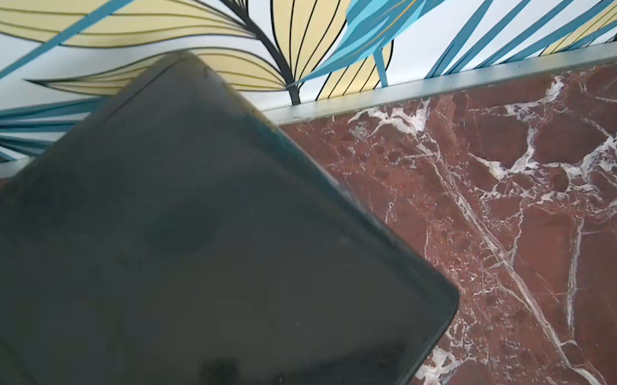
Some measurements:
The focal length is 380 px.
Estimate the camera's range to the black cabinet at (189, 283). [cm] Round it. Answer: approx. 16 centimeters
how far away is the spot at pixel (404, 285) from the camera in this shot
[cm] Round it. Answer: approx. 18 centimeters
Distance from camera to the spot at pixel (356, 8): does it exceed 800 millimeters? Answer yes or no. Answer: no
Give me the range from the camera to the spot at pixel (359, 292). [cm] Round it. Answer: approx. 18 centimeters
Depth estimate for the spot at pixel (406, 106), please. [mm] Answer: approx. 475 millimeters
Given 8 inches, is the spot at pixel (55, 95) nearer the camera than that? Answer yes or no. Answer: no
